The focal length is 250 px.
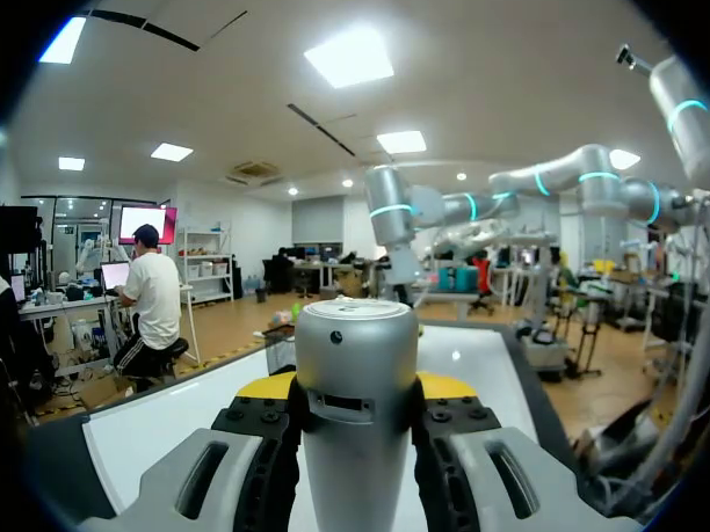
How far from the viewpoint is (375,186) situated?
1.837ft

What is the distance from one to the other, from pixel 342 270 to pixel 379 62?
10.651 ft

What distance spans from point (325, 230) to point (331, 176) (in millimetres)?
1599

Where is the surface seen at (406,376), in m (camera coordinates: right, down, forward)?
(0.019, 0.041, 0.084)

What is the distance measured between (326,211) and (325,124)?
3.227 meters

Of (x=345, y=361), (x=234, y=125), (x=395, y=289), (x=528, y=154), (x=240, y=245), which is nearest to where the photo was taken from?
(x=345, y=361)

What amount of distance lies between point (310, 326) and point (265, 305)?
15.570 feet

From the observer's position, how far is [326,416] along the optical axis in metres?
0.078

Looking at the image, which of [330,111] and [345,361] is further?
[330,111]

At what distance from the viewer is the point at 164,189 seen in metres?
4.007

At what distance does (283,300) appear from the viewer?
16.356 ft

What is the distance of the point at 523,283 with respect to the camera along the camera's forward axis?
4.139 meters

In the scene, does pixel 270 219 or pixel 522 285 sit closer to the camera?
pixel 522 285

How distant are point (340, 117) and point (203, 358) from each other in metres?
3.046

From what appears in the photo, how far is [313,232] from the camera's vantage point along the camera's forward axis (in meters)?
6.023

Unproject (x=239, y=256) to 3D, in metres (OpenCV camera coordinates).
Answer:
(-2.647, -0.219, 5.208)

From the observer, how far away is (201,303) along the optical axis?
4.409 meters

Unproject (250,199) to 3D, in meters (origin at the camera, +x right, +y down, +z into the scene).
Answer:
(-2.523, -1.591, 5.383)

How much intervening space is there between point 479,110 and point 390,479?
10.032ft

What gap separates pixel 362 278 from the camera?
3.964 meters

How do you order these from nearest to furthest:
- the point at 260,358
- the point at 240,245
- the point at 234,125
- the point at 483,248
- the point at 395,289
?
the point at 260,358, the point at 395,289, the point at 483,248, the point at 234,125, the point at 240,245

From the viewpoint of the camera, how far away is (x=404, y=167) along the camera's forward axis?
3.994m

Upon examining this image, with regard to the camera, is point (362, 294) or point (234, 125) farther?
point (362, 294)
